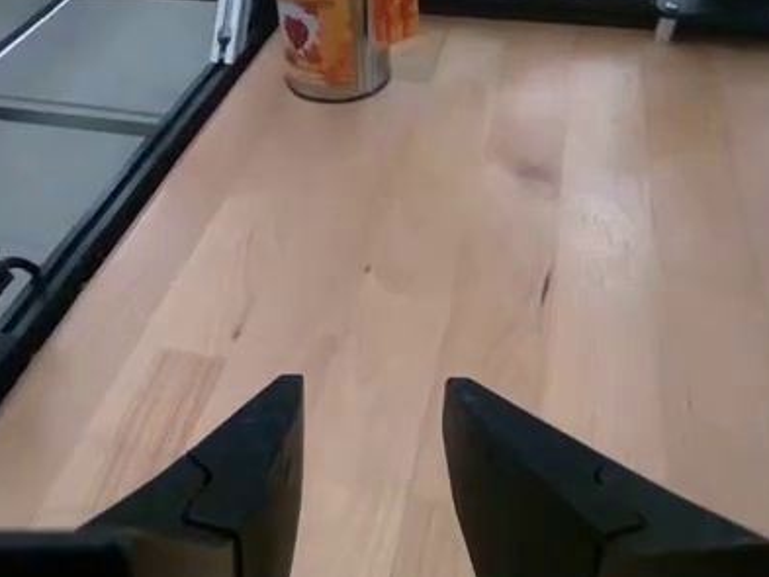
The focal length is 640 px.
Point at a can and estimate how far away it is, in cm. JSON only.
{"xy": [335, 53], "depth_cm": 40.9}
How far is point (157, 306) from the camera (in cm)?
32.2
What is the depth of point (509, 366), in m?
0.281
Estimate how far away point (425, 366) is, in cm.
28.4
